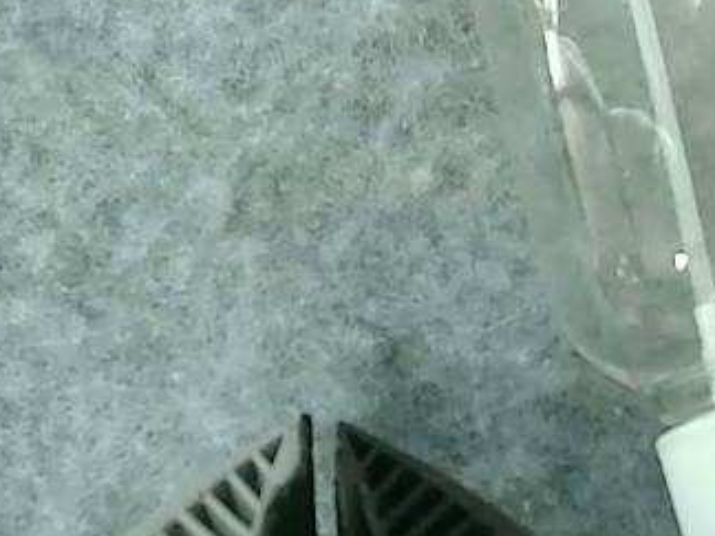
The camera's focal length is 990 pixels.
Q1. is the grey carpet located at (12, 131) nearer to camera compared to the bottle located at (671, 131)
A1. no

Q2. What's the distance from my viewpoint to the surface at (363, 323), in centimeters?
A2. About 16.4 centimeters.

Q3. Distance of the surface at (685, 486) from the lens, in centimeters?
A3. Somewhere near 12.6 centimeters.

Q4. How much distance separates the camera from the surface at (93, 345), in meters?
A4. Somewhere near 0.170 meters.

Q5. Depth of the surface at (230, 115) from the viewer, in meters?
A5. Its depth is about 0.175 meters.

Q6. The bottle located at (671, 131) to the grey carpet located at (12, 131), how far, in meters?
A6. It comes to 0.112 meters.

